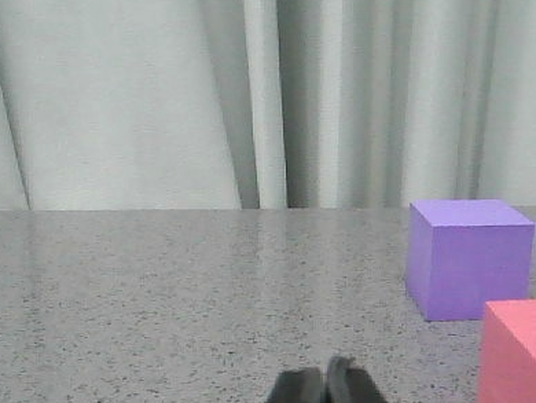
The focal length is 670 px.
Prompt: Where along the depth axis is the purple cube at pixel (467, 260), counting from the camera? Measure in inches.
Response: Around 15.4 inches.

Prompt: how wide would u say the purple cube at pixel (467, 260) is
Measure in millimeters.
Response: That'd be about 79 millimeters.

